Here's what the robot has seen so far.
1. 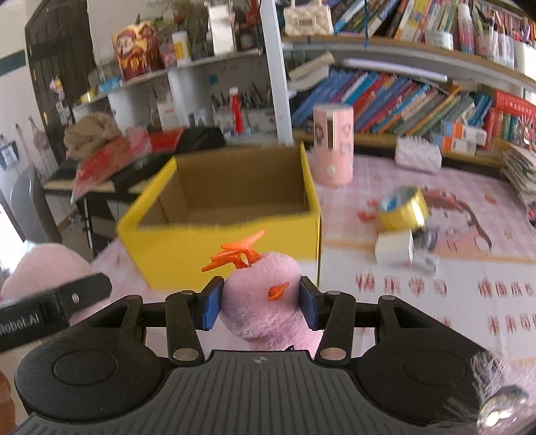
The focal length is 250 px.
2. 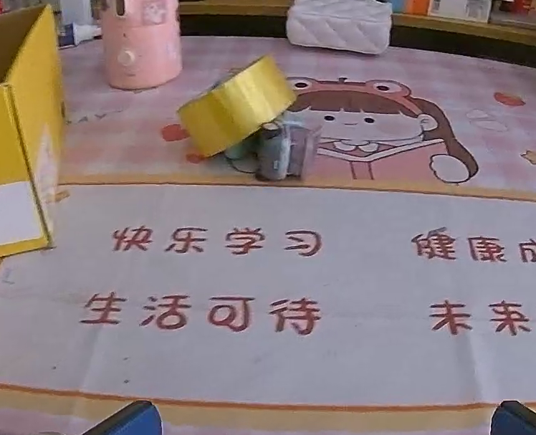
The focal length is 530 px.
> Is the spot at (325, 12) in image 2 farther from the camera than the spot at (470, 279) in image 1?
yep
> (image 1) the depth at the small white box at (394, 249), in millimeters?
303
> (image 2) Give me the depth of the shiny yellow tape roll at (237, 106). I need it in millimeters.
380
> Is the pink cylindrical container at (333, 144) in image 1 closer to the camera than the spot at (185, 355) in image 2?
nope
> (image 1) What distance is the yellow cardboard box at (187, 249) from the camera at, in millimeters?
276
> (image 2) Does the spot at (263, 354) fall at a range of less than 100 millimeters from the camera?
nope
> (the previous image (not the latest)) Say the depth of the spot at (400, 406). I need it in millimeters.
35
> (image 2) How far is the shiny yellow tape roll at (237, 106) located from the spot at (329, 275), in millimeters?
143
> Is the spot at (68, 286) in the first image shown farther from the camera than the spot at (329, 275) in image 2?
nope
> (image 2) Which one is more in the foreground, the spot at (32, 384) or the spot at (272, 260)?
spot at (32, 384)
